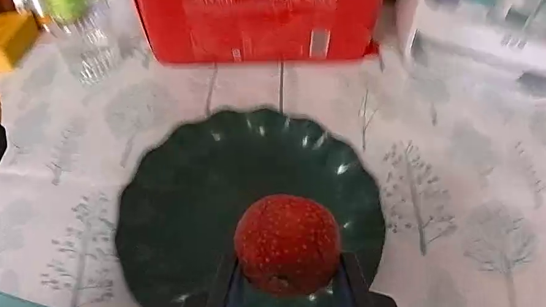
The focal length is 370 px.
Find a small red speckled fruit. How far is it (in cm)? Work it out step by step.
Position in the image: (288, 240)
Endpoints: (234, 245), (339, 245)
Size in the image = 339 - 234 = 105 px
Real size ~ 3.2 cm
Depth = focal length * real size / size in the image = 370 * 3.2 / 105 = 11.3 cm
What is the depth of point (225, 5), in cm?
36.8
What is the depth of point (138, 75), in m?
0.450
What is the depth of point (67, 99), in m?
0.425
